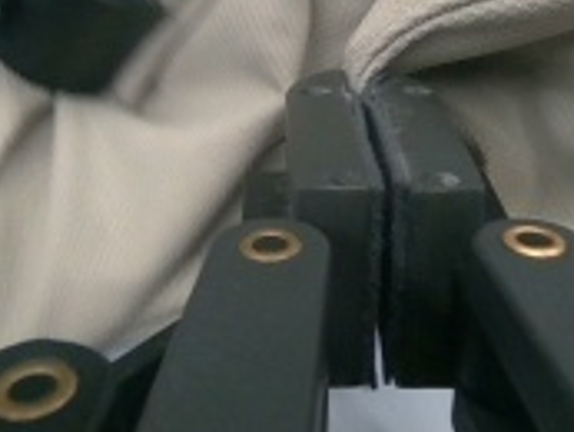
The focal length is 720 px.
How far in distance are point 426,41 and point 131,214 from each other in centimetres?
5.3

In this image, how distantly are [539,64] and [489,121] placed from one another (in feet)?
0.04

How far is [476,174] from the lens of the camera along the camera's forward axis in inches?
3.18

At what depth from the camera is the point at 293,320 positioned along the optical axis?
64 mm

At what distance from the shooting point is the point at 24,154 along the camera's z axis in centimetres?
13.0

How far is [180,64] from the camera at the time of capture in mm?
131

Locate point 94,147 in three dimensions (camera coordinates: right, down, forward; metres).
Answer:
(-0.033, -0.012, 0.124)

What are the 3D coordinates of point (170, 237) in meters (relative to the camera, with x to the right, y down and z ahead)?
(-0.018, 0.003, 0.113)

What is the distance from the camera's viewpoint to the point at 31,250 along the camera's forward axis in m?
0.12

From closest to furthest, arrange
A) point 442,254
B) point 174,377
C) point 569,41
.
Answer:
point 174,377 → point 442,254 → point 569,41

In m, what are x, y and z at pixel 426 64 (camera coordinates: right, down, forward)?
(0.022, -0.024, 0.112)

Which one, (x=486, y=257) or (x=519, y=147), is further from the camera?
(x=519, y=147)

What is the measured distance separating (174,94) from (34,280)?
0.131ft

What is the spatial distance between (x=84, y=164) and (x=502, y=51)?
0.239 ft

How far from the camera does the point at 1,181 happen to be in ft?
0.41

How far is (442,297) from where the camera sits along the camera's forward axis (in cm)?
8.1

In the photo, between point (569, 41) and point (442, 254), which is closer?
point (442, 254)

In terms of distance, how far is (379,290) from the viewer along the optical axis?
0.09 m

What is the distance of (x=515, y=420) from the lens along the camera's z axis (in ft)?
0.23

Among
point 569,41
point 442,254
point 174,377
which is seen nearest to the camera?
point 174,377

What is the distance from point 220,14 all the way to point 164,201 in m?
0.04

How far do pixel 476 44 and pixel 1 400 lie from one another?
80 mm
